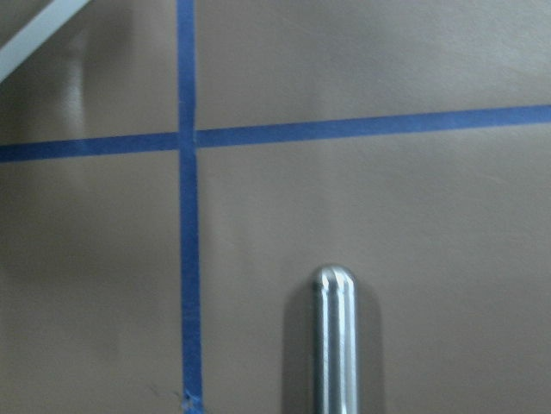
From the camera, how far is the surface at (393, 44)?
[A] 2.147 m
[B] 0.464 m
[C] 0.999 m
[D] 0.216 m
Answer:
D
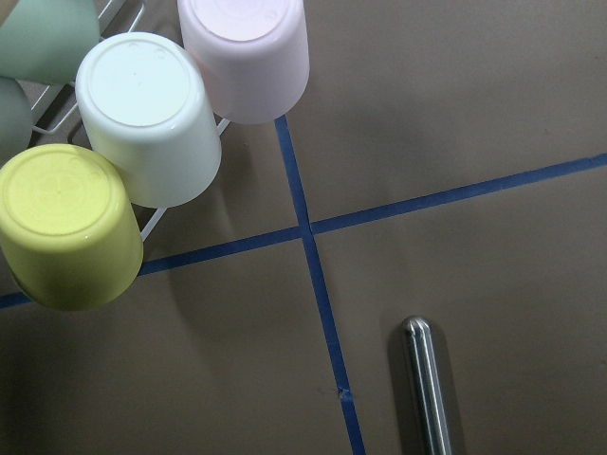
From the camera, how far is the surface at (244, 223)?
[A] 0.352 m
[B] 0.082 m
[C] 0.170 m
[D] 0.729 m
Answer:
A
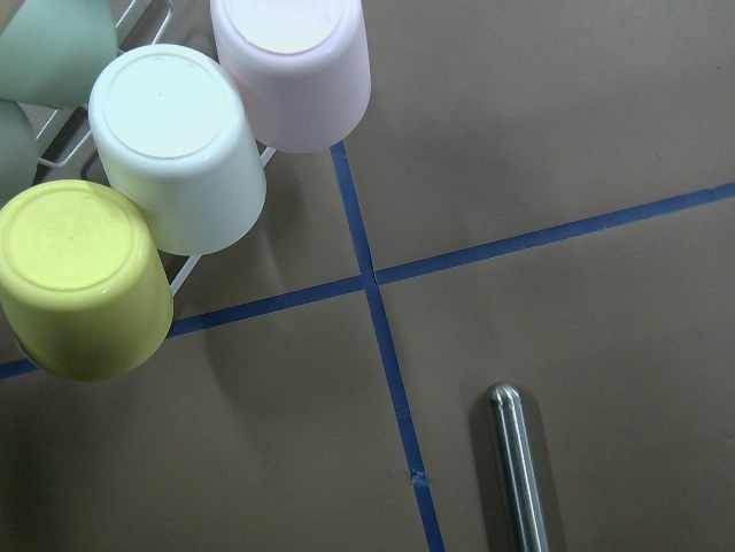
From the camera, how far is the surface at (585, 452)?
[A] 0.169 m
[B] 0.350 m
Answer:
B
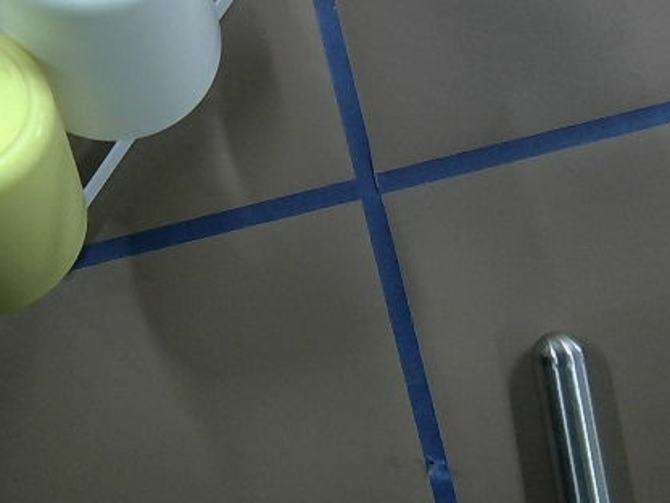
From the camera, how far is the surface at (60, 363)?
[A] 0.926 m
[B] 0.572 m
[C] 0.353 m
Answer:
C
